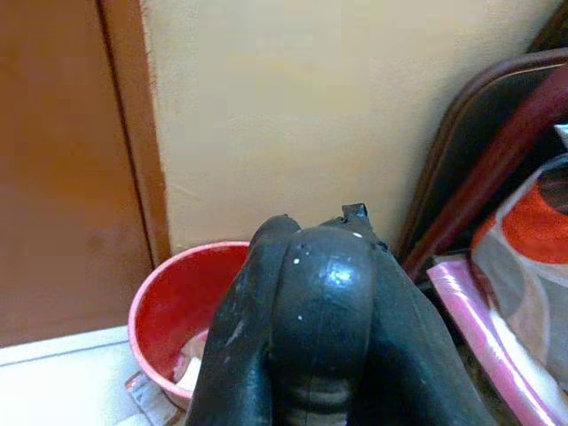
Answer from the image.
The surface at 464,252 is how far from the camera? Use centimetres. Leave out the unit.
62.7
How far from the camera would you say the surface at 353,210 is? Use centimetres. Leave out the unit.
9.0
Which is the far one, the surface at 204,63 or the surface at 459,209?
surface at 459,209
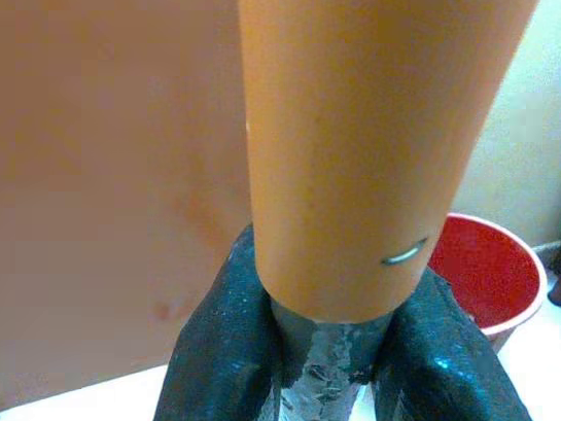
The surface at 430,230 is how far from the camera? Use centimetres. Leave out the unit.
6.1
How far from the camera would you say the surface at 173,370 is? Use centimetres. Leave out the unit.
6.2
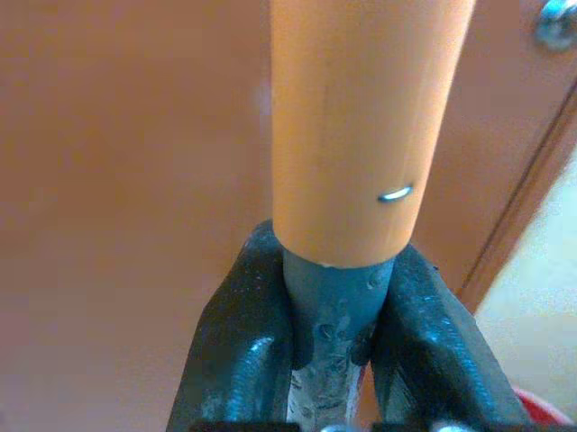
The surface at 397,343 is how far from the camera? Use centimetres. Leave out the unit.
6.5
How far from the camera would you say the surface at 531,50 is? Use centimetres. Leave out the unit.
40.2
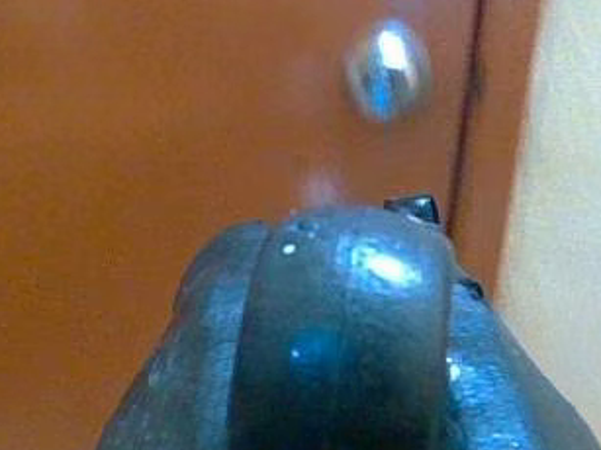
The surface at 572,259 is how far from the camera? Use centimetres. Leave out the unit.
55.0
How far from the camera would you say the surface at 382,335 is? Use centimetres. Leave out the unit.
5.9
